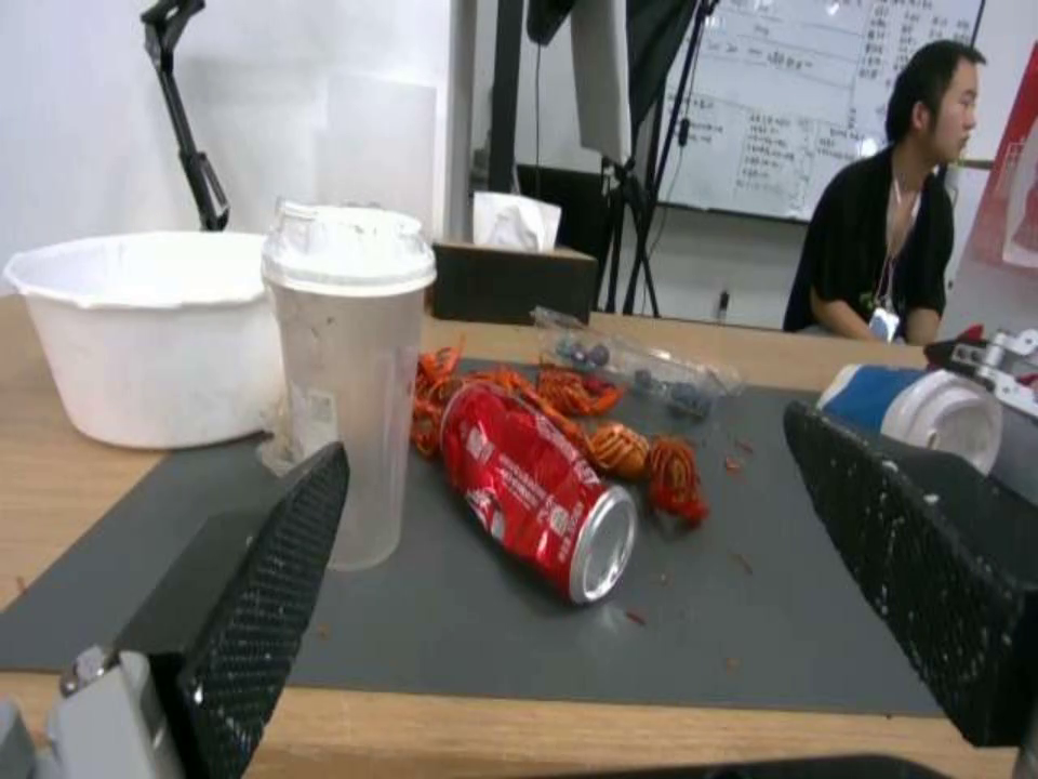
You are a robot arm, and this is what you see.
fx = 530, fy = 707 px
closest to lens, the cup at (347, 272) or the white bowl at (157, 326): cup
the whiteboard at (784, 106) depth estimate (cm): 249.6
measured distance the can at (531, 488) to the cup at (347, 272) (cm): 13.7
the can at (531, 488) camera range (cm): 30.7
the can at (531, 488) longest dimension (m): 0.145
